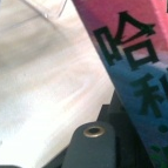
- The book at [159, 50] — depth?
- approx. 82 mm
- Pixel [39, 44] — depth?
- approx. 309 mm
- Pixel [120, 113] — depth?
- approx. 90 mm
